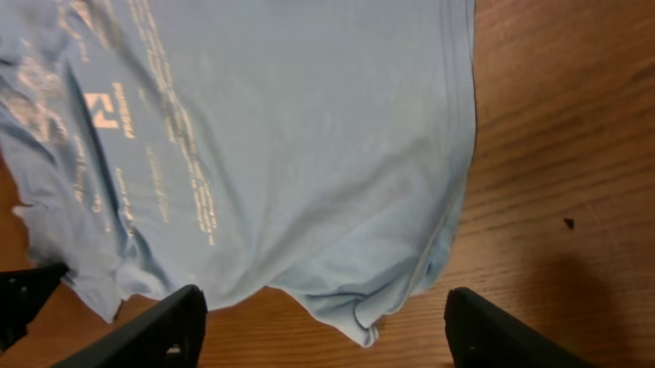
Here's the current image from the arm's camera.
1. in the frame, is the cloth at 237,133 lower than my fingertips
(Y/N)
N.
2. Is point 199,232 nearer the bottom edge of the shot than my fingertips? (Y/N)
N.
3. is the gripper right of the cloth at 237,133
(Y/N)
Y.
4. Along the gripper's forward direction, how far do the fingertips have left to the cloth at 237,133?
205 millimeters.
